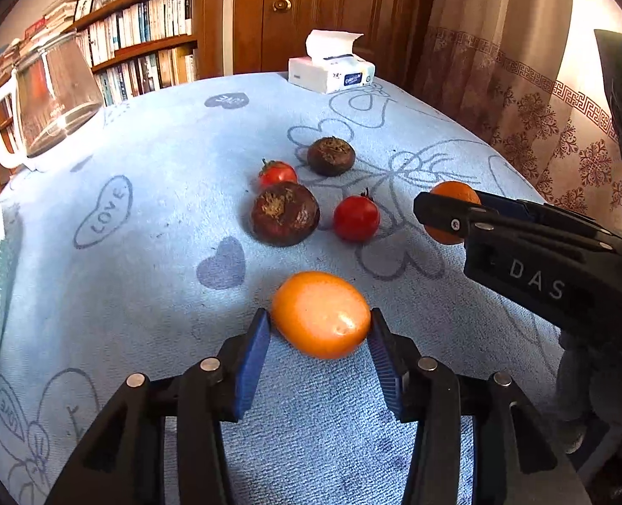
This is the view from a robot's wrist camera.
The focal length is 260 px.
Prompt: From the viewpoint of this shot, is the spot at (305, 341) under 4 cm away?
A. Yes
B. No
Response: B

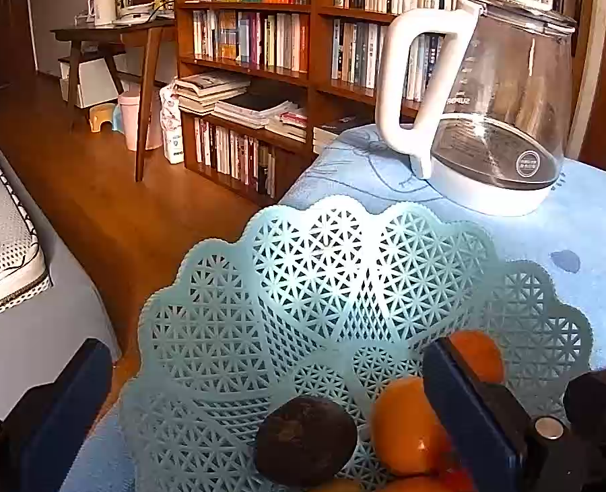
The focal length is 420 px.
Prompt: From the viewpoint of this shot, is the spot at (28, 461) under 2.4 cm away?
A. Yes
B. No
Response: B

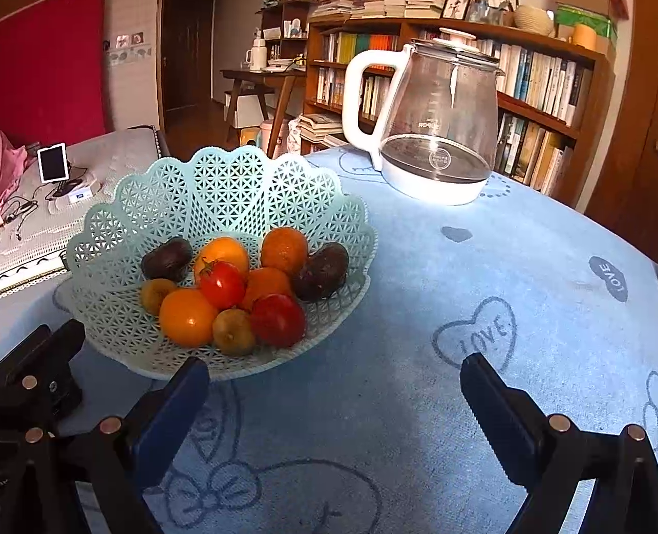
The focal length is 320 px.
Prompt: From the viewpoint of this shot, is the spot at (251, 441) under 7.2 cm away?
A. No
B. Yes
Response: A

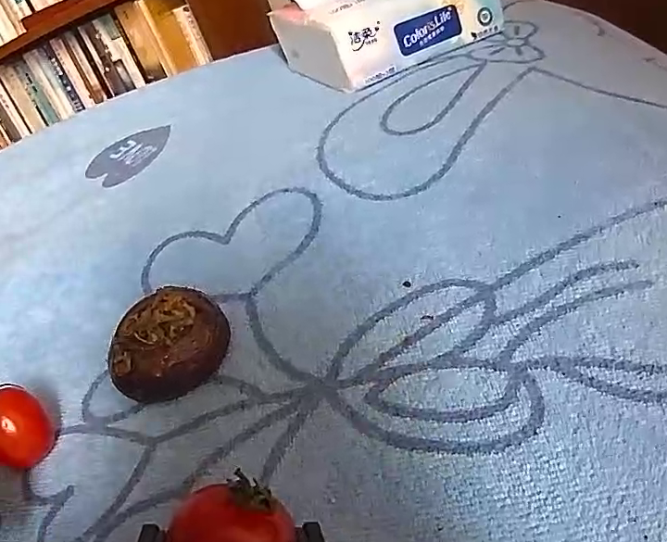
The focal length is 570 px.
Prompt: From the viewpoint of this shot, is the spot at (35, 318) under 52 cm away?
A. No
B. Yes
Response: B

